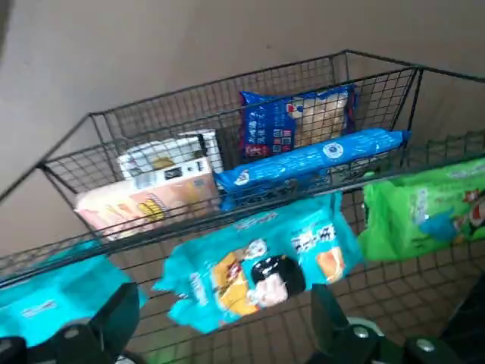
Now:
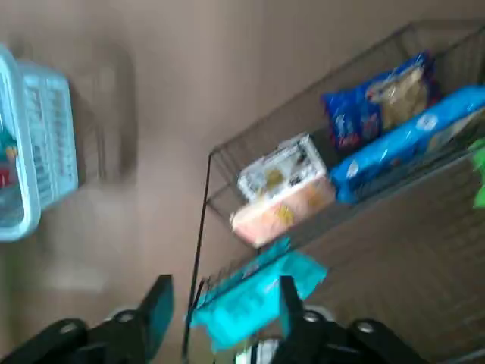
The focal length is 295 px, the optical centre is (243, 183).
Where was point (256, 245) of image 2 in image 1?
[107, 238]
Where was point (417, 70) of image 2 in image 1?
[340, 100]
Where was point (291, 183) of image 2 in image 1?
[167, 175]
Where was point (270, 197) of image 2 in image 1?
[137, 184]
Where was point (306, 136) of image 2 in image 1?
[213, 129]
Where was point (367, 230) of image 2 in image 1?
hidden
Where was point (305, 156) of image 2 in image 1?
[205, 151]
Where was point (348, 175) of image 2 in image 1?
[236, 183]
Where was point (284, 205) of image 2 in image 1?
[153, 198]
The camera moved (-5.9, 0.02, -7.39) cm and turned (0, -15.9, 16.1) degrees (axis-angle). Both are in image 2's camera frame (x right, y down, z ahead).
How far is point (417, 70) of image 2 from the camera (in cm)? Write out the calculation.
Same point in image 1: (340, 100)
Lens distortion: small
Corrected for the turn = (340, 100) rotated by (0, 15.9, -16.1) degrees = (409, 50)
Disparity in y = 50 - 70 = -20 px
Pixels from centre = 50 - 183 = -133 px
Depth = (focal length * move down - pixels from centre * move ahead) / disparity = (295 * 0.02 - (-133) * (-7.39)) / (-20) = (5.9 - 982.87) / (-20) = -976.97 / (-20) = 48.8 cm
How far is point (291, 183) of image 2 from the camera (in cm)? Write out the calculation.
Same point in image 1: (167, 175)
Lens distortion: small
Corrected for the turn = (167, 175) rotated by (0, 15.9, -16.1) degrees = (250, 185)
Disparity in x = 250 - 291 = -41 px
Pixels from centre = 250 - 243 = 7 px
Depth = (focal length * move right - pixels from centre * move ahead) / disparity = (295 * (-5.9) - 7 * (-7.39)) / (-41) = (-1740.5 - (-51.73)) / (-41) = -1688.77 / (-41) = 41.2 cm
